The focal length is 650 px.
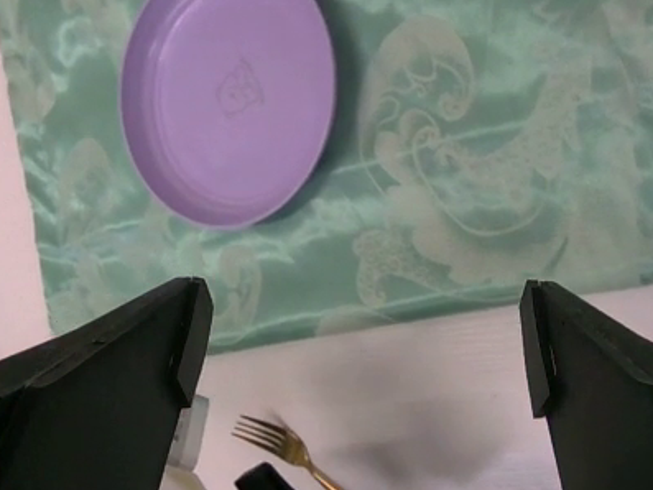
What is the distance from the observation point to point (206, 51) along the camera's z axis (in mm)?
492

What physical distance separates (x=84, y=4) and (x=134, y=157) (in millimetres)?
149

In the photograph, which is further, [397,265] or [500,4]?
[397,265]

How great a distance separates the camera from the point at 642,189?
13.18 inches

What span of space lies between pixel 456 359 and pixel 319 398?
0.113 meters

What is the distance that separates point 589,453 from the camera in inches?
4.14

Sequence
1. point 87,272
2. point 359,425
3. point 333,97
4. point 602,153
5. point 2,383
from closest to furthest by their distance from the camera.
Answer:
point 2,383 < point 602,153 < point 333,97 < point 359,425 < point 87,272

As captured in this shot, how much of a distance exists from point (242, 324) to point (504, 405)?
0.200m

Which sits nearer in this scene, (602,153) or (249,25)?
(602,153)

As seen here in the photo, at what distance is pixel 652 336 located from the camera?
34.6cm

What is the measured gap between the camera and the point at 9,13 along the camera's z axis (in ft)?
2.014

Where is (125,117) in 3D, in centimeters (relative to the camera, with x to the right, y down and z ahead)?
(-15.7, -10.1, 51.9)

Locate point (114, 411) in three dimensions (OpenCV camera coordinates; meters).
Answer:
(-0.035, 0.027, 0.111)

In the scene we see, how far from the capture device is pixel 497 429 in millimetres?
402

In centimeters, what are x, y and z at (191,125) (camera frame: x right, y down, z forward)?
(-10.4, -9.3, 50.8)

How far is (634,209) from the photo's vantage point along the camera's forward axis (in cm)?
33.8

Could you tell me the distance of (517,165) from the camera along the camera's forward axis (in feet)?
1.226

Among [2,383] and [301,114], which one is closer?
[2,383]

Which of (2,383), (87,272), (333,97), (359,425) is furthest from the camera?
(87,272)

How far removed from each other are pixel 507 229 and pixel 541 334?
252mm

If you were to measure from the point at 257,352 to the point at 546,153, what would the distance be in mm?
262

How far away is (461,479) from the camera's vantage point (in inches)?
16.50

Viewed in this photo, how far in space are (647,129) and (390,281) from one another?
18.0 centimetres
